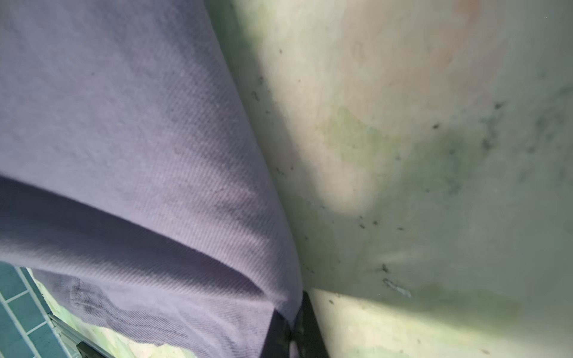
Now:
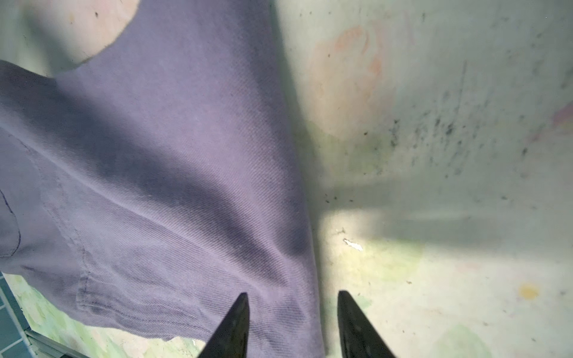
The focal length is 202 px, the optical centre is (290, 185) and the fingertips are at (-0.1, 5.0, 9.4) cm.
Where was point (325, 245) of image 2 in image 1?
[354, 284]
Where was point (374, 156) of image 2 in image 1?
[448, 165]
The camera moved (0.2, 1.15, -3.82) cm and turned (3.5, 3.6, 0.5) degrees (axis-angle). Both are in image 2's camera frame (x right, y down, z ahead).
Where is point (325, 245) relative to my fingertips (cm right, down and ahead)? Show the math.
Same point in image 1: (354, 284)
Lens distortion: small
With the camera's turn undone = (354, 284) rotated by (-3.5, -3.6, -0.5) degrees = (343, 297)
Disparity in y = 297 − 245 = 52 px
Pixels from centre = 297 − 185 = 112 px
Depth = (focal length × move down − pixels from centre × move ahead) / disparity = (202 × 1.15 − 112 × (-3.82)) / 52 = (232.3 − (-427.84)) / 52 = 660.14 / 52 = 12.7 cm
Right of the camera ≈ 2.2 cm
Down from the camera ≈ 3.5 cm
From the fingertips = (right, down, depth) − fingertips = (2.2, 3.5, 12.7) − (-0.1, 5.0, 9.4) = (2.3, -1.5, 3.3) cm
Between the fingers? no
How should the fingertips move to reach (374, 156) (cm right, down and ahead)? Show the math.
Same point in image 1: (448, 165)
Lens distortion: small
With the camera's turn undone = (448, 165) rotated by (-3.5, -3.6, -0.5) degrees = (428, 177)
Disparity in x = 428 − 374 = 54 px
Pixels from centre = 428 − 290 = 138 px
Depth = (focal length × move right − pixels from centre × move ahead) / disparity = (202 × 0.2 − 138 × (-3.82)) / 54 = (40.4 − (-527.16)) / 54 = 567.56 / 54 = 10.5 cm
Right of the camera = (x − centre x) × depth / focal length = (374 − 290) × 10.5 / 202 = 4.4 cm
Down from the camera = (y − centre y) × depth / focal length = (156 − 185) × 10.5 / 202 = -1.5 cm
From the fingertips = (right, down, depth) − fingertips = (4.4, -1.5, 10.5) − (-0.1, 5.0, 9.4) = (4.5, -6.5, 1.1) cm
Between the fingers? no
